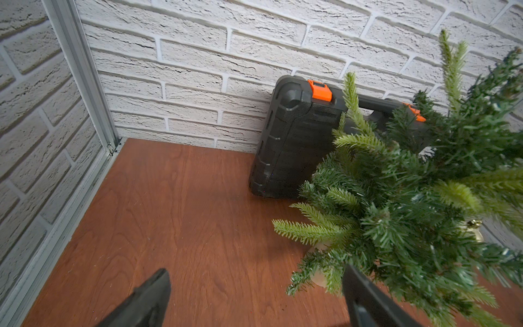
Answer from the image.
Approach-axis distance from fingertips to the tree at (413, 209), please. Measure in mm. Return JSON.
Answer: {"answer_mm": 116}
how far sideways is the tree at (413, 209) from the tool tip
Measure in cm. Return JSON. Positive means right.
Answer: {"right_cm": 19.0}
